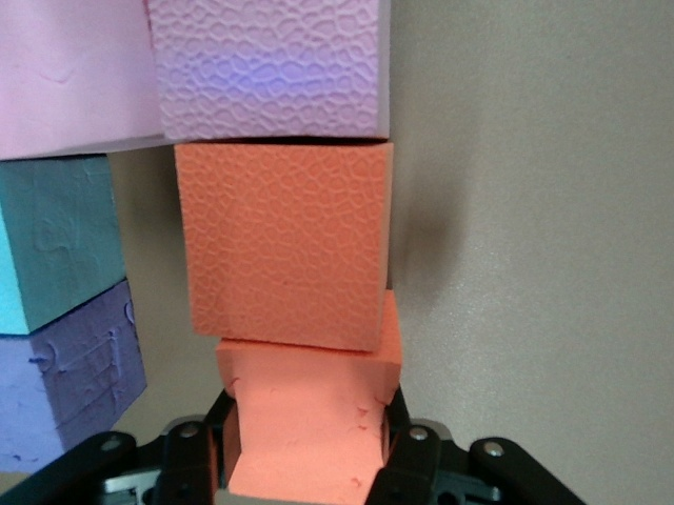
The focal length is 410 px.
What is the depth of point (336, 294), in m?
0.115
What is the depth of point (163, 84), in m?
0.106
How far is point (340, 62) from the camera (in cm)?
9.9
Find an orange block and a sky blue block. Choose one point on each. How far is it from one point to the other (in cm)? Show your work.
Orange block: pixel (286, 221), depth ≈ 11.0 cm
Sky blue block: pixel (61, 258), depth ≈ 15.6 cm
Offset in the image plane ≈ 9.4 cm
Depth offset = 15.6 − 11.0 = 4.6 cm
Total distance = √(offset in the image plane² + depth offset²) = √(9.4² + 4.6²) = 10.5 cm
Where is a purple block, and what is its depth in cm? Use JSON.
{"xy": [71, 376], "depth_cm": 16.2}
